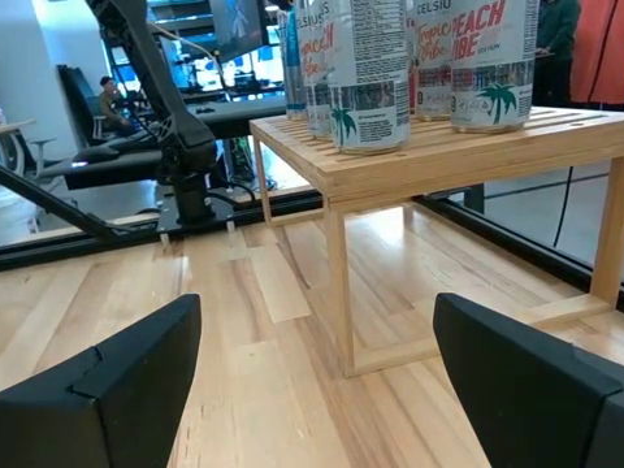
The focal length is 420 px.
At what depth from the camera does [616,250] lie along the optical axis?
37.3 cm

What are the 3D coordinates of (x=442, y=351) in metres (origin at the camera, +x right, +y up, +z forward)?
(0.032, -0.029, 0.105)

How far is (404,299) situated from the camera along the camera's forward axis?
43.7 cm

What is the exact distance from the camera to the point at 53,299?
0.514 m

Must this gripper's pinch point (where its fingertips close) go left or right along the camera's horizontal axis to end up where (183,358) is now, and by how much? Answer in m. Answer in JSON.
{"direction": "left", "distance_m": 0.030}

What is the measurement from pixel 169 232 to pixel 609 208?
54.8 cm

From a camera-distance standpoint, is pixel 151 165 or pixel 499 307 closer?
pixel 499 307

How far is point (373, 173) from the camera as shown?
281mm

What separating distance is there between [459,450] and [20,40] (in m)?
5.135

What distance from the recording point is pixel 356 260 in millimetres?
532

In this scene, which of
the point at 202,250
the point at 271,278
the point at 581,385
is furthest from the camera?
the point at 202,250

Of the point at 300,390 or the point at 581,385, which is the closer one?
the point at 581,385

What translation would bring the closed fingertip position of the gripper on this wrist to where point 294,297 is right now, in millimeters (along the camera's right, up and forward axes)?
(-23, -51, 355)

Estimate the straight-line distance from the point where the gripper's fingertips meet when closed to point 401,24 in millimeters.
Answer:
235

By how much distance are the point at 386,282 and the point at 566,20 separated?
4391 mm

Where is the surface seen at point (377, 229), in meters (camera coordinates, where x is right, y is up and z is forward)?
(0.094, 0.006, 0.621)

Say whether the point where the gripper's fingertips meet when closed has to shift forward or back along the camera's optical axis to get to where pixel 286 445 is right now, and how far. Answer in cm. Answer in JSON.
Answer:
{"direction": "forward", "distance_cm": 17.3}

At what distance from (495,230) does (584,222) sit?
2.593 metres

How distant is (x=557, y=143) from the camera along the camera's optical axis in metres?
0.311

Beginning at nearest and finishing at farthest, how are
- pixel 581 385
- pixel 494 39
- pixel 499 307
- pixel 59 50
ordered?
pixel 581 385 → pixel 494 39 → pixel 499 307 → pixel 59 50

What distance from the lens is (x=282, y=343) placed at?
388 mm

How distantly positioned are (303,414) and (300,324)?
0.116 m

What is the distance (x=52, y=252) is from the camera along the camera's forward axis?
634mm

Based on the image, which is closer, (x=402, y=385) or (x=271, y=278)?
(x=402, y=385)

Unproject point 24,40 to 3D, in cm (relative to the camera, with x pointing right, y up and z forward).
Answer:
(-285.2, 191.4, 393.2)

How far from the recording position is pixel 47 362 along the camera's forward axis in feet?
1.284

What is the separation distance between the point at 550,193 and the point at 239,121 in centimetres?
293.6
